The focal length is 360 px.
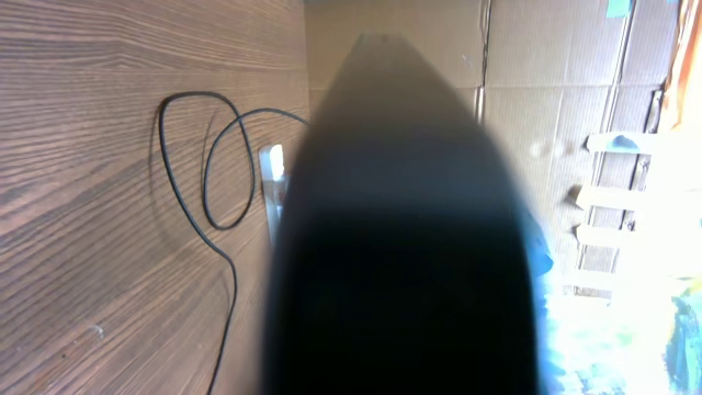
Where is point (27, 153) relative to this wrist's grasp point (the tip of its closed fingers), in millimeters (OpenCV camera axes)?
(-225, -65, 151)

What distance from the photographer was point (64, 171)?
0.893ft

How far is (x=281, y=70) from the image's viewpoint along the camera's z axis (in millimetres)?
731

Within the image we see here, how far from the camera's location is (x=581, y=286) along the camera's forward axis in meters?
1.00

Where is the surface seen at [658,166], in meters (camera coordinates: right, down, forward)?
(0.749, -0.078, 0.860)

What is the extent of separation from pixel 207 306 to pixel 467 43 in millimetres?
801

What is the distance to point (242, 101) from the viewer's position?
0.57 metres

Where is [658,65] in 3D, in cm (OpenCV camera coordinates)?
(69.6, -30.2, 80.0)

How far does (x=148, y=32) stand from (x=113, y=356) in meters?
0.31

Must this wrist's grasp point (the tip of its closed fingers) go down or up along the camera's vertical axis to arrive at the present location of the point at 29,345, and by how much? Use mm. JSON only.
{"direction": "down", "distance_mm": 70}

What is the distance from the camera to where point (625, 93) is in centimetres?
82.7

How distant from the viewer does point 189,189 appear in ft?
1.41

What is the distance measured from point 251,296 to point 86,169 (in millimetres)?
380

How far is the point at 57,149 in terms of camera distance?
0.27m

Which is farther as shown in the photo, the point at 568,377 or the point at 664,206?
the point at 568,377

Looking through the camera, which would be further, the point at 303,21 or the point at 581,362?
the point at 581,362

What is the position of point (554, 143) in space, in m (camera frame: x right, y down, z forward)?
(0.507, -0.138, 0.887)

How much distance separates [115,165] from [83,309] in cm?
12.6

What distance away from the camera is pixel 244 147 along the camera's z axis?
22.61 inches

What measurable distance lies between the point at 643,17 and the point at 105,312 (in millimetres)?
1106

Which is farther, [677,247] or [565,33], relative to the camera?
[677,247]

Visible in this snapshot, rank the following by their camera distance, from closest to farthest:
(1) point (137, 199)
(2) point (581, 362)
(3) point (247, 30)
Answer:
(1) point (137, 199) < (3) point (247, 30) < (2) point (581, 362)

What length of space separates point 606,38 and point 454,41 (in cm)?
33.7

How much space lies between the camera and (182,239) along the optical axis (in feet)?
1.38

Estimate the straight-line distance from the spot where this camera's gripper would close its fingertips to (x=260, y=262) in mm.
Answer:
583

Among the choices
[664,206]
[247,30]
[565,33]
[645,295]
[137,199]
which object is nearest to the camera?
[137,199]

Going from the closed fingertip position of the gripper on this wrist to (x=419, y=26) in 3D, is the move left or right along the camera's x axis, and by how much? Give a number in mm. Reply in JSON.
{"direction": "right", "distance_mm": 166}
